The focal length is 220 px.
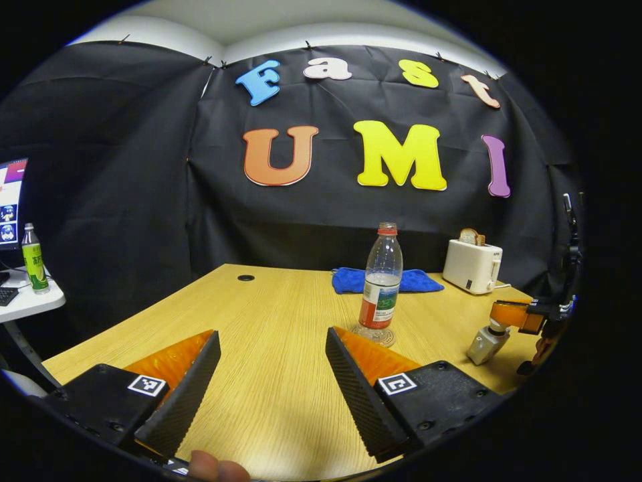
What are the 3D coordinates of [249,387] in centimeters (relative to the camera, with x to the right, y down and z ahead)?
(-7.3, 20.0, 18.4)

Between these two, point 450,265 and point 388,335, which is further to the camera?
point 450,265

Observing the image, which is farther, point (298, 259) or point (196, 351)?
point (298, 259)

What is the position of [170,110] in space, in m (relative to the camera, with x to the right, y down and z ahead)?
(-0.568, -0.621, 0.537)

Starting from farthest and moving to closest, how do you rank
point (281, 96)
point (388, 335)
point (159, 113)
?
point (281, 96)
point (159, 113)
point (388, 335)

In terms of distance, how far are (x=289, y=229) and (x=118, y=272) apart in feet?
2.071

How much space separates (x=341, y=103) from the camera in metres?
0.660

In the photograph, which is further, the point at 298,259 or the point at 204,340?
the point at 298,259

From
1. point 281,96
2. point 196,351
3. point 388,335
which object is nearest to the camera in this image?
point 196,351

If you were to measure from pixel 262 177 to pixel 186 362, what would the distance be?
2.389 ft

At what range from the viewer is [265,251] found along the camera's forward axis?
29.32 inches

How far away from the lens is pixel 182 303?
370 millimetres

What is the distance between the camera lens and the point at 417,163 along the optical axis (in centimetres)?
65.0

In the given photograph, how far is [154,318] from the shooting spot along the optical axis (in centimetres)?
28.3

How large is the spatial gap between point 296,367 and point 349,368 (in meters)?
0.189

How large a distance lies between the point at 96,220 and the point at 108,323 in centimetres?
41.3

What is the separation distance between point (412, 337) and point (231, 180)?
781mm

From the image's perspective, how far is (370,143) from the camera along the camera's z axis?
657 millimetres

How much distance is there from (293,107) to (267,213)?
1.674 feet

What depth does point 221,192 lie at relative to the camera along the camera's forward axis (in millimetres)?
716

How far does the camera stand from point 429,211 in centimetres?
66.8

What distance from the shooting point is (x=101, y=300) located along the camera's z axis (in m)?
0.378

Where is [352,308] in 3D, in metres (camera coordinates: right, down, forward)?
(0.075, 0.168, 0.445)
